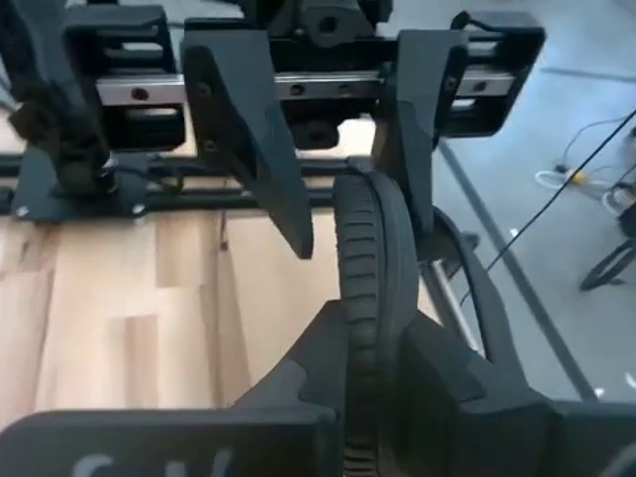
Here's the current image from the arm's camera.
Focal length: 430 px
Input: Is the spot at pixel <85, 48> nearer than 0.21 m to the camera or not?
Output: Yes
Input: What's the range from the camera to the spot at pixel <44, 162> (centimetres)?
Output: 47 cm
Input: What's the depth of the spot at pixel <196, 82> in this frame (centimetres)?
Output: 16 cm
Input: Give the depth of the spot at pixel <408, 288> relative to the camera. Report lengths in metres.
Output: 0.10 m
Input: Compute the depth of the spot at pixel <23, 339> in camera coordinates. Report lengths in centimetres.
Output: 38 cm
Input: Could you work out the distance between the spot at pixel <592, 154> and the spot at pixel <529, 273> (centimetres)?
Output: 119 cm
